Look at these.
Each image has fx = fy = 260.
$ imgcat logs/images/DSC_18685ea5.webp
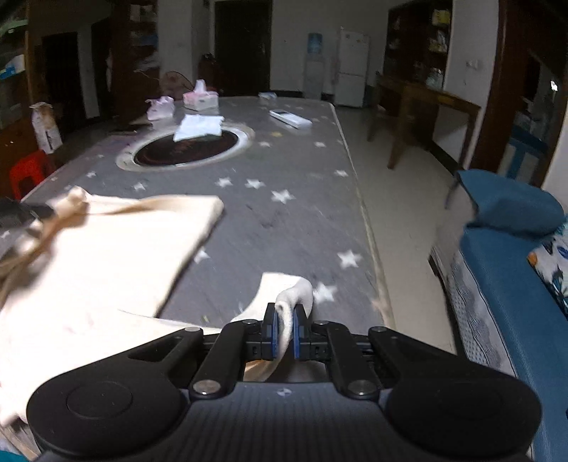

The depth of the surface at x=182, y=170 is 42 cm.
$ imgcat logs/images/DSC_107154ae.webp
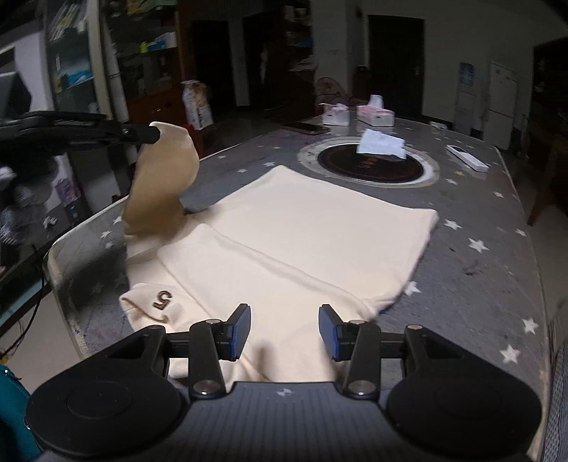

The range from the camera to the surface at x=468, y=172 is 48 cm.
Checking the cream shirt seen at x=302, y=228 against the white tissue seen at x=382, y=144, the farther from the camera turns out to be the white tissue.
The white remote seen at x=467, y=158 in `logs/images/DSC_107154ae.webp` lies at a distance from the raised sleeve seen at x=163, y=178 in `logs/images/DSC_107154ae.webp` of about 66 cm.
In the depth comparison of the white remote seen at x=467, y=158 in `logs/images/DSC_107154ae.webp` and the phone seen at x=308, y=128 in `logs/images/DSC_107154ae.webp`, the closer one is the white remote.
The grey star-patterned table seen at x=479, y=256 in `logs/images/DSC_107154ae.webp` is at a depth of 27 cm.
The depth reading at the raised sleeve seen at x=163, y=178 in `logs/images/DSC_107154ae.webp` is 27 cm.
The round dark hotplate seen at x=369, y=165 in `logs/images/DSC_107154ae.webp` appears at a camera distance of 51 cm.
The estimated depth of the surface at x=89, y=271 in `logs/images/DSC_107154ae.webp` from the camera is 29 cm.
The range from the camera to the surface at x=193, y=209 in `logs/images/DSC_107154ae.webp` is 39 cm.
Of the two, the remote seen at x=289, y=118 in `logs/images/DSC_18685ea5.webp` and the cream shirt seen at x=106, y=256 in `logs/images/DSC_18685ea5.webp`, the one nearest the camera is the cream shirt.
